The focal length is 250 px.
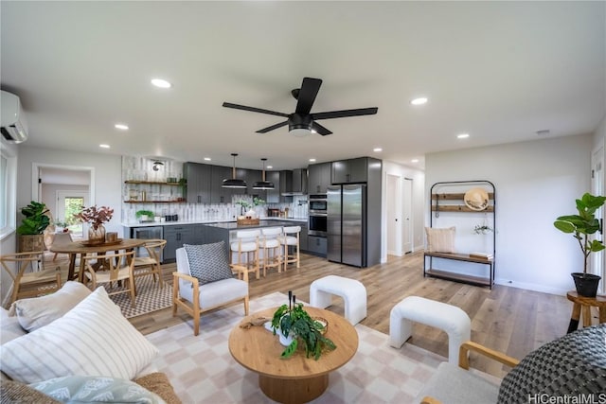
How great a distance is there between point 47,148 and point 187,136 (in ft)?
10.9

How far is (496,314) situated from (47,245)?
1004cm

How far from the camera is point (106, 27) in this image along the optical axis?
59.8 inches

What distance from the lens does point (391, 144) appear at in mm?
4457

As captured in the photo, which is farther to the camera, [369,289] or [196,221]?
[196,221]

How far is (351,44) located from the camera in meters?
1.66

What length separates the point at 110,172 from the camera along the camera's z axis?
5.77m

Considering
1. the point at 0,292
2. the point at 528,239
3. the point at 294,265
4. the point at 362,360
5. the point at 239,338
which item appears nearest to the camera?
the point at 239,338

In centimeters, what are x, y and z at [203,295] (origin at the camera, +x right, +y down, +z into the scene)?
(-108, 102, 274)

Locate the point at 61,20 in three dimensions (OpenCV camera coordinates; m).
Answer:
(-1.40, -1.05, 1.46)

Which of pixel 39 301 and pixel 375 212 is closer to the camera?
pixel 39 301

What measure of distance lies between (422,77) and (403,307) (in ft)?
6.87

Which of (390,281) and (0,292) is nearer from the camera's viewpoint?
(0,292)

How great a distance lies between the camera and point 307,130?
2281 mm

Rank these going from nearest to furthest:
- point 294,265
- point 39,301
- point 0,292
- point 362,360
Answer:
point 39,301, point 362,360, point 0,292, point 294,265

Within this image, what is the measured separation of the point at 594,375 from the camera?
0.88m

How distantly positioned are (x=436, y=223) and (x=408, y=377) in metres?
3.81

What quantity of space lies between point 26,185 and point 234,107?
18.2ft

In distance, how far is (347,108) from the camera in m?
2.72

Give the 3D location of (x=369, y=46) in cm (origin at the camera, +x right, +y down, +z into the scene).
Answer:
(45, -104, 168)

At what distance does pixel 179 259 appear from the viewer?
9.98 feet

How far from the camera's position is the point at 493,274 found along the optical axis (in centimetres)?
448

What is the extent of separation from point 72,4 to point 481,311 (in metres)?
4.81
